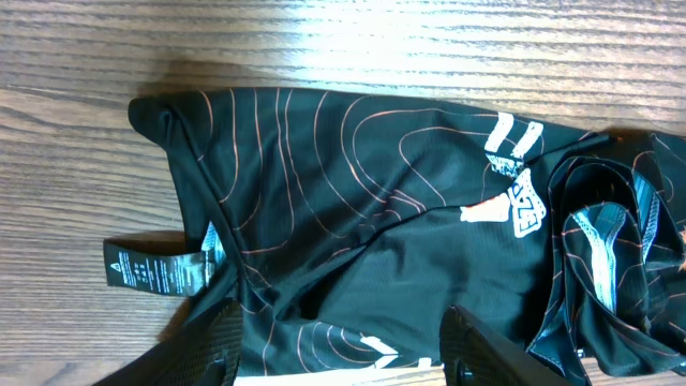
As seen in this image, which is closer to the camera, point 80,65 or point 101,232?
point 80,65

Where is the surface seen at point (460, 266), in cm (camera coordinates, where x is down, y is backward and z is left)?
(4.3, -20.9, -7.0)

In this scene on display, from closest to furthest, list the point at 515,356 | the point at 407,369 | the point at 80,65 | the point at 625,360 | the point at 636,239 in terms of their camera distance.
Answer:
the point at 515,356 → the point at 80,65 → the point at 636,239 → the point at 625,360 → the point at 407,369

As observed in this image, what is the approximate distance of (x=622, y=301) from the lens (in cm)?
20.4

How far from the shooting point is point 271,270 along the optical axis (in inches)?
6.64

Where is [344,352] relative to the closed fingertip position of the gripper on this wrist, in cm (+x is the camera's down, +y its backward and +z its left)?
(7.3, -13.8, -0.1)

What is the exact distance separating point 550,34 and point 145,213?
8.91 inches

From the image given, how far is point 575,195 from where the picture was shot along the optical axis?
20.0 centimetres

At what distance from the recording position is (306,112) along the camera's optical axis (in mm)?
161

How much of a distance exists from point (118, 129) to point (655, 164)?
11.11 inches

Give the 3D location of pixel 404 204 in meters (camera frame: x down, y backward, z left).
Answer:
(0.005, -0.180, -0.031)

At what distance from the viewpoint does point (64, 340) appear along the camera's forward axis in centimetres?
20.3

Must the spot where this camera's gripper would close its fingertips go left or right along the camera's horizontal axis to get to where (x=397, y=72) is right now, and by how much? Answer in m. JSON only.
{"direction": "right", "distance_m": 0.027}

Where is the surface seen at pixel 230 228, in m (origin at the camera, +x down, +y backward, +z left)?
(0.016, -0.161, 0.052)

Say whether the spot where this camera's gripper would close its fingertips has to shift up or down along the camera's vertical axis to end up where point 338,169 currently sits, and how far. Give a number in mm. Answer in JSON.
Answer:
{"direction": "up", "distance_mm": 45}

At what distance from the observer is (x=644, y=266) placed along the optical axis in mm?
197

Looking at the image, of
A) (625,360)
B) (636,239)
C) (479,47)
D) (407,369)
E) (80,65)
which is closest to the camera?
(80,65)

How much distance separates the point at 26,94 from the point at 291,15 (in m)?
0.119

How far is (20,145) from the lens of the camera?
0.511 feet

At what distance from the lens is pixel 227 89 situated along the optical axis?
160mm

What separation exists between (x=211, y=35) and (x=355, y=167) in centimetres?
8.6

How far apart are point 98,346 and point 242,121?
0.173 metres

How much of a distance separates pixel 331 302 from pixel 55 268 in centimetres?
14.8

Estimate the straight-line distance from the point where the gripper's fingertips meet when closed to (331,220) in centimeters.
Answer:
7.4

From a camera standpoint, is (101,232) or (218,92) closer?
(218,92)

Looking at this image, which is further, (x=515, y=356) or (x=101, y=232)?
(x=101, y=232)

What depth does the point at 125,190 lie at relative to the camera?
172 mm
